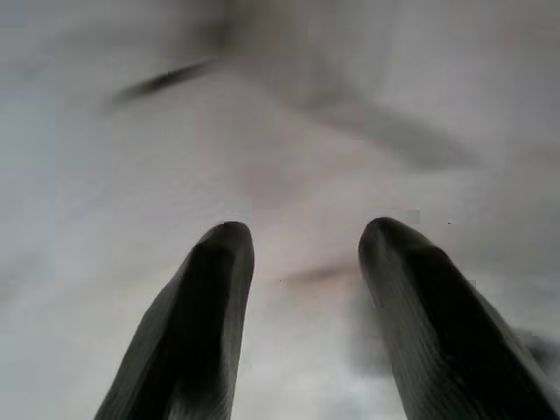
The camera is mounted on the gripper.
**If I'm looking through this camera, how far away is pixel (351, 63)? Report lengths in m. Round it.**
0.78 m

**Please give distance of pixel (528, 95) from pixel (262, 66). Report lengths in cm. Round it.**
59 cm

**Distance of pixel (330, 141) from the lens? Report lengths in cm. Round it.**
77 cm

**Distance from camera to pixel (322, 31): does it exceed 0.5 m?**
Yes

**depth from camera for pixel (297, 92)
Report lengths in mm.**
791 mm

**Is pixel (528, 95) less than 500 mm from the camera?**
No

